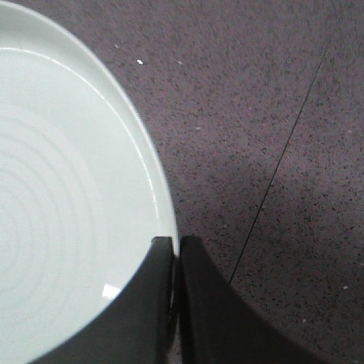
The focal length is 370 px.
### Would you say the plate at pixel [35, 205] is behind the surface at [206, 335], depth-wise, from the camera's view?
yes

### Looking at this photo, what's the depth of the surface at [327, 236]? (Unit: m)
The surface at [327, 236] has a depth from the camera of 0.343 m.

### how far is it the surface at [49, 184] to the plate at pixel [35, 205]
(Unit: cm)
The distance of the surface at [49, 184] from the plate at pixel [35, 205] is about 1.1 cm.

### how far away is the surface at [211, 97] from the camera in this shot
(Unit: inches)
The camera sees the surface at [211, 97] at a depth of 17.1 in.

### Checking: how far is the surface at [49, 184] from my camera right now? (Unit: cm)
Relative to the camera, the surface at [49, 184] sits at a depth of 14.8 cm.

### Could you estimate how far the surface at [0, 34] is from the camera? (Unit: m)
The camera is separated from the surface at [0, 34] by 0.148 m.

